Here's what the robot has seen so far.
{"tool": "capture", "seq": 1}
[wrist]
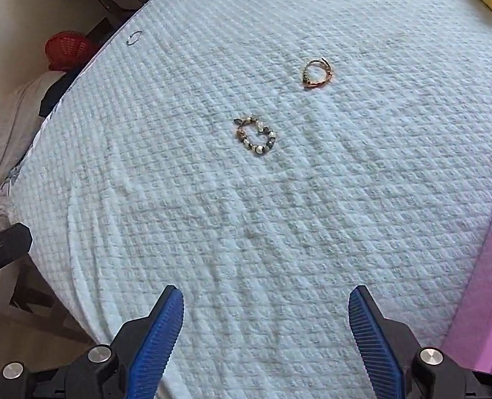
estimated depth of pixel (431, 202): 14.4in.
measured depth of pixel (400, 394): 2.4in.
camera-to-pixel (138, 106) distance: 24.0in.
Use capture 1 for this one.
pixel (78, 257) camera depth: 20.2in.
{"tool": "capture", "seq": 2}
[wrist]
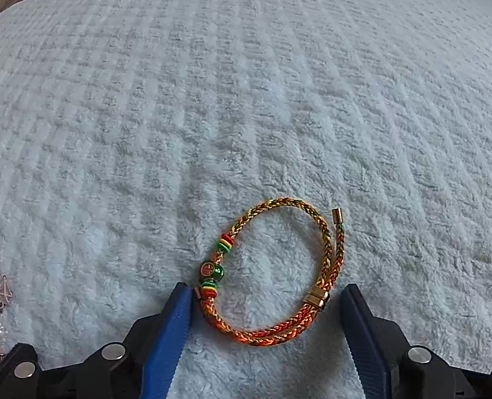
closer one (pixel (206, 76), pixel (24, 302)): Pixel (24, 302).
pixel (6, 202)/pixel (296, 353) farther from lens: Pixel (6, 202).
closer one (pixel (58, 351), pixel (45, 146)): Pixel (58, 351).
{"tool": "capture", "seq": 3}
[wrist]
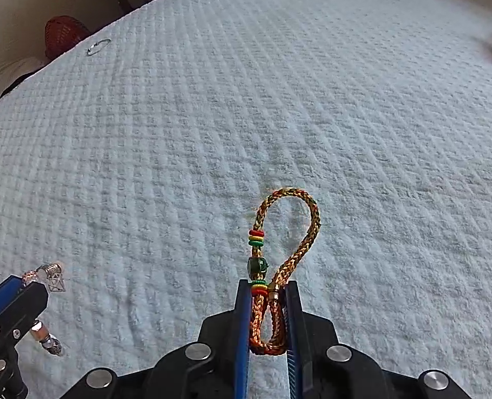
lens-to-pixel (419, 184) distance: 9.6in.
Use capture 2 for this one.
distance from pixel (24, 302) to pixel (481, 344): 7.8in.
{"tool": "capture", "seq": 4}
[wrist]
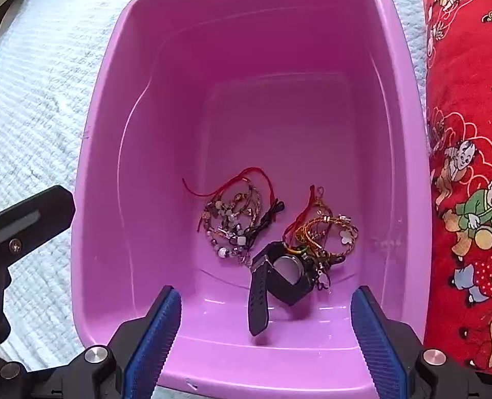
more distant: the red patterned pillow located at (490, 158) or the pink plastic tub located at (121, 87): The pink plastic tub.
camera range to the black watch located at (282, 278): 11.6in.
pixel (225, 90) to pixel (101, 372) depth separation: 13.8in.
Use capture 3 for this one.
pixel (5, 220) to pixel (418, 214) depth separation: 3.0in.
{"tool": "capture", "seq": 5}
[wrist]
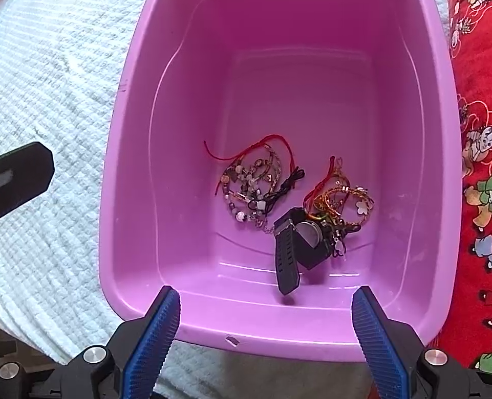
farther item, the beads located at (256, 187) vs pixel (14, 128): Pixel (14, 128).
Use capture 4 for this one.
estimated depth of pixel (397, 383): 2.6in.
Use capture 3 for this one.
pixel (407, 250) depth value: 8.5in.
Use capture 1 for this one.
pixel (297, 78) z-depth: 19.8in.
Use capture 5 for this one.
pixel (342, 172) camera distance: 14.3in.
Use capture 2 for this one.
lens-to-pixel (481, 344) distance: 3.6in.
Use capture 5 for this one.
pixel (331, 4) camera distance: 11.7in.
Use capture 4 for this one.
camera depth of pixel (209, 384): 6.8in.
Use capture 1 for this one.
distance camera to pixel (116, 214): 20.4in.
